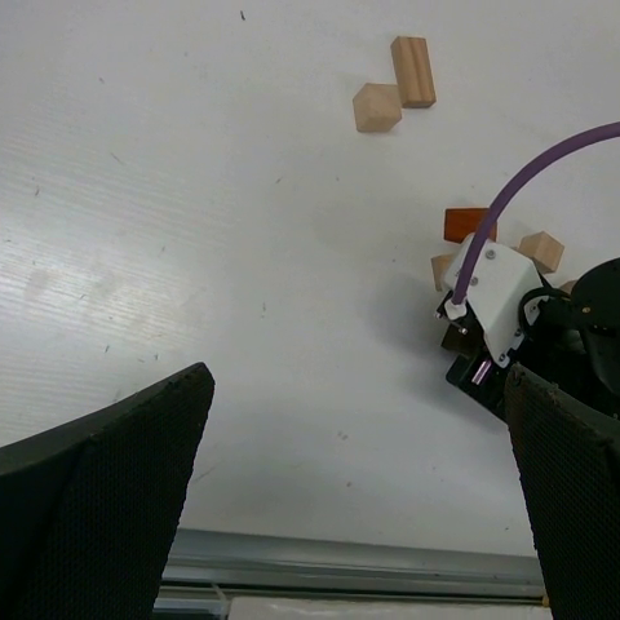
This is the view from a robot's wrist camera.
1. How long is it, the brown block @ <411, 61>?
approximately 6.2 centimeters
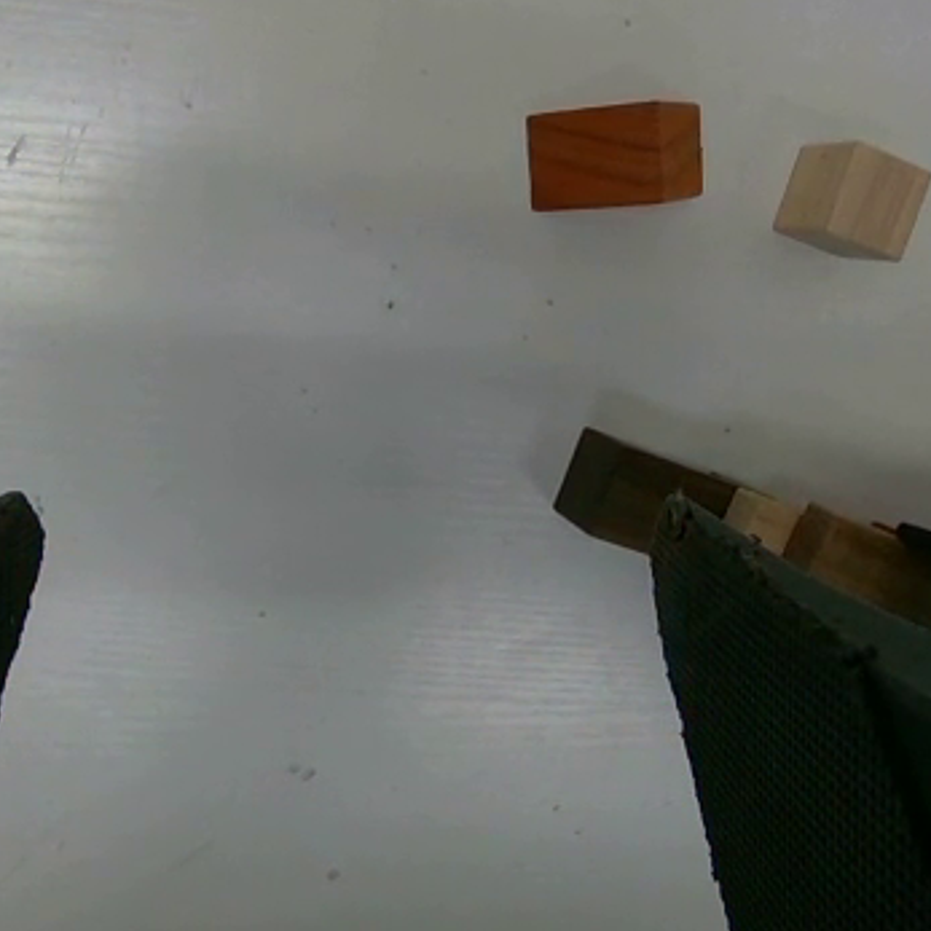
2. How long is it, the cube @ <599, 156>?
approximately 5.5 centimeters
